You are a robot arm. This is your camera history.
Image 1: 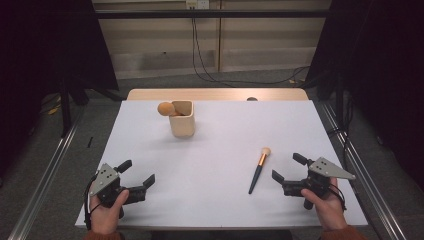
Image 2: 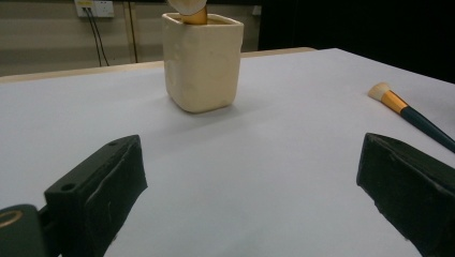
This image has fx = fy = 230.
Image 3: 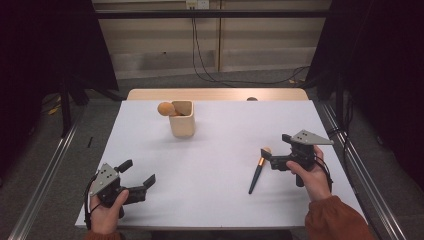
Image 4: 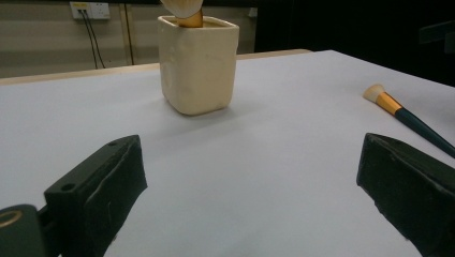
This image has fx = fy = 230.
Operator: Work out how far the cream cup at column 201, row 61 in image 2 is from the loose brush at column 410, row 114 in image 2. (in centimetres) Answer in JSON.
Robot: {"result_cm": 30.6}
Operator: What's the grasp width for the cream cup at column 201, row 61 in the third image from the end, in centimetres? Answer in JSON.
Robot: {"result_cm": 9.6}
